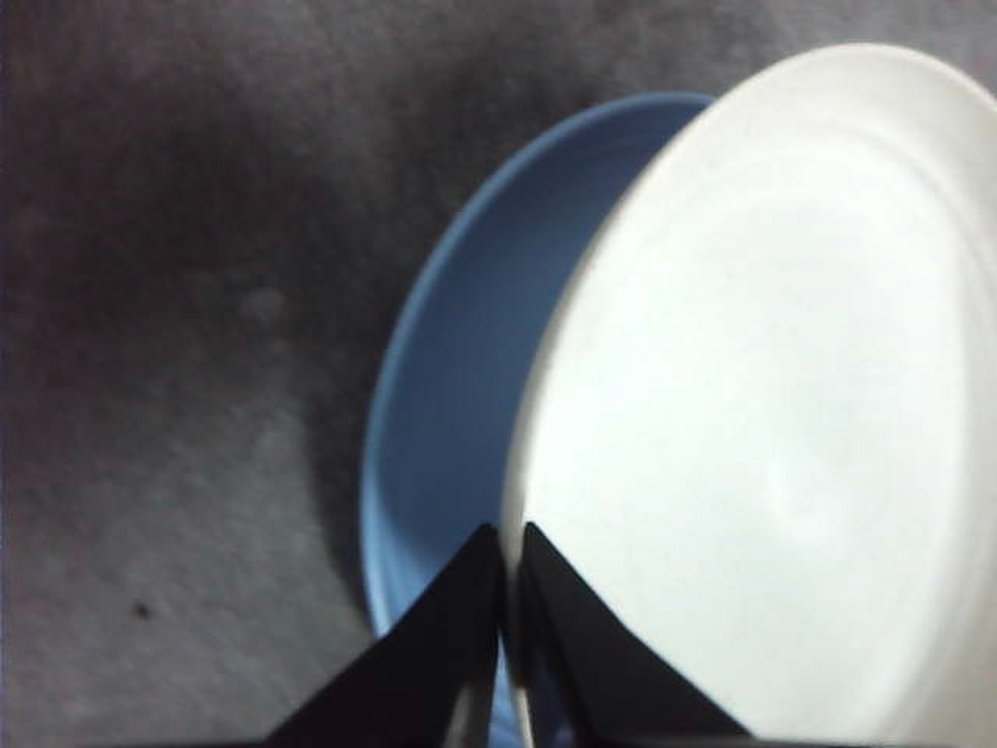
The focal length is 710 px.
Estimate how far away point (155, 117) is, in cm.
14.5
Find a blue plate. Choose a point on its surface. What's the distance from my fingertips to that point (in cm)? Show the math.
Where the fingertips would meet: pixel (515, 544), depth ~ 12.3 cm
Blue plate: pixel (454, 405), depth ~ 18.0 cm
Ahead = object depth - fingertip depth = 18.0 - 12.3 = 5.7 cm
Right of the fingertips ~ -1.5 cm
Down from the fingertips ~ -2.2 cm
Distance = sqrt(ahead**2 + right**2 + down**2) = sqrt(5.7**2 + (-1.5)**2 + (-2.2)**2) = 6.3 cm
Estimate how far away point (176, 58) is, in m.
0.147
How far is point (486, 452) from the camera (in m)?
0.187
